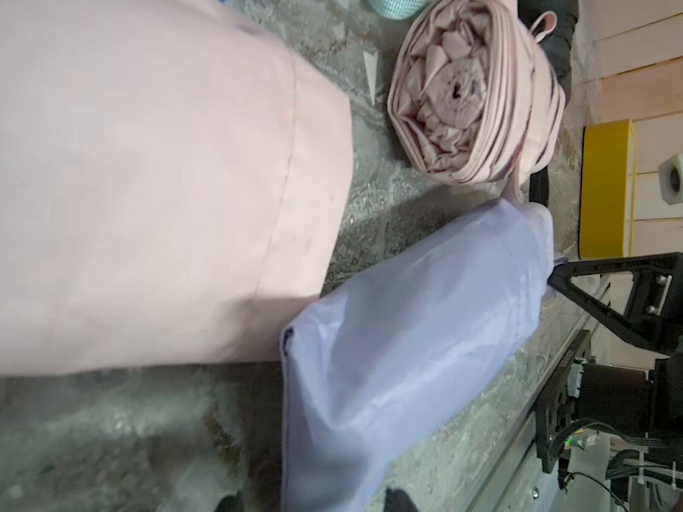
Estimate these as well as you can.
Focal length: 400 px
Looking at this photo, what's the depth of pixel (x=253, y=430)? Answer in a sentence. From the viewpoint of this photo, pixel (x=253, y=430) is 0.117 meters away.
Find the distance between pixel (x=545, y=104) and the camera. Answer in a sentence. Along the camera's viewing axis, pixel (x=545, y=104) is 0.195 meters out.
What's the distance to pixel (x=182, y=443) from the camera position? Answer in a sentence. Pixel (x=182, y=443) has a depth from the camera of 0.100 meters.
